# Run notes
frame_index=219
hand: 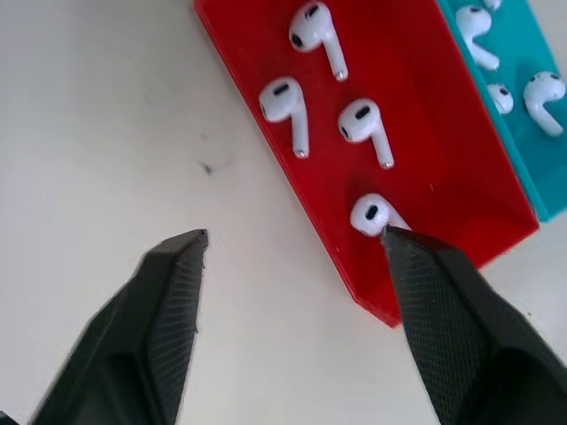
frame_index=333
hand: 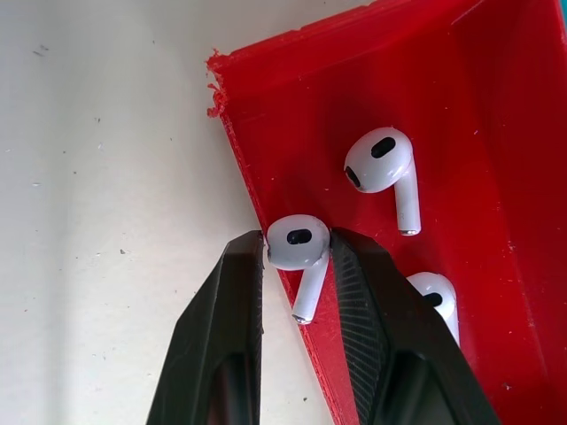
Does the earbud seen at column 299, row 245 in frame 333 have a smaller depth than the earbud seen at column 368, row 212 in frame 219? Yes
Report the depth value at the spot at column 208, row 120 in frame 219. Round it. ~0.17 m
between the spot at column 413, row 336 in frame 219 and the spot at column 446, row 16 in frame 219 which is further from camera The spot at column 446, row 16 in frame 219
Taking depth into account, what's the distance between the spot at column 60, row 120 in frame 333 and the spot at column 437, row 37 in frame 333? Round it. ~0.12 m
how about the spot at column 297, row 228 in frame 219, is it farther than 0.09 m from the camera Yes
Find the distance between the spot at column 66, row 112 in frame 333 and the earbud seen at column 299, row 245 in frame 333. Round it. ~0.08 m
